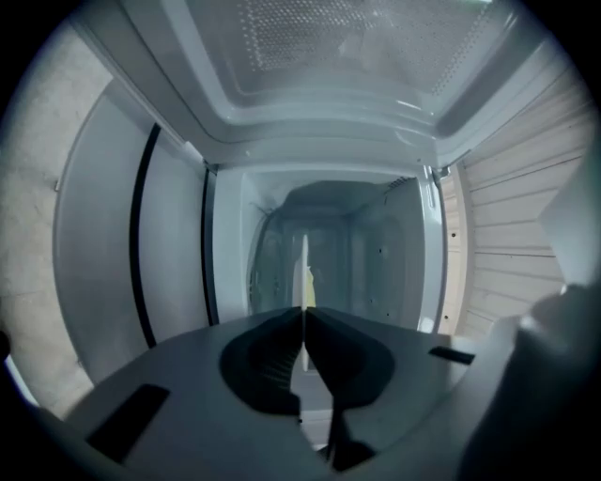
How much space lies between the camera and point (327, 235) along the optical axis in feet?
1.107

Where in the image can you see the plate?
[303, 268]

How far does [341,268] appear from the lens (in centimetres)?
33.4
